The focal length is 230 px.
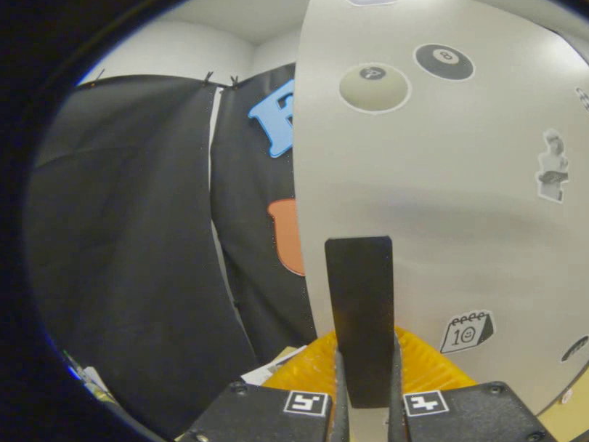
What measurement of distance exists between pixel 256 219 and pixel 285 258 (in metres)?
0.17

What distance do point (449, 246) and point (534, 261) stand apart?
78 mm

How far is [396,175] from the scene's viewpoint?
0.415ft

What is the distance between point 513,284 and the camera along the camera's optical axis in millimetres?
105

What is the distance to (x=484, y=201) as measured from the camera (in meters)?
0.11

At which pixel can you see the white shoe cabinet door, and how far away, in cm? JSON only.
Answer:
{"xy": [475, 191], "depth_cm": 11.2}

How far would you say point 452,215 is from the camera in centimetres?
11.8

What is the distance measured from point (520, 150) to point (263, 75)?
108.9cm

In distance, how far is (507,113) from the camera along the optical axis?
0.10 m

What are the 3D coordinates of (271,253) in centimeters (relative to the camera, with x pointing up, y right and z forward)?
(-10.3, -6.7, 66.6)

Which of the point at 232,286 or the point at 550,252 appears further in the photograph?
the point at 232,286

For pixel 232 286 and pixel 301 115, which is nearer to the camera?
pixel 301 115

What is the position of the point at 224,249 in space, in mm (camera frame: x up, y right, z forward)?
(-103, -240, 760)

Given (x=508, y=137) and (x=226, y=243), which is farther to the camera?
(x=226, y=243)

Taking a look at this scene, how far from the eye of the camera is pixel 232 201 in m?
0.77

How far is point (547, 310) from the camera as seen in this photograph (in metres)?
0.09

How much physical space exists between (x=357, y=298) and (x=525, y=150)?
0.16 metres

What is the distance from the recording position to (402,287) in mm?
130

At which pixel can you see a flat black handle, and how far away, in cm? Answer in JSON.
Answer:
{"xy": [359, 286], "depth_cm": 9.7}
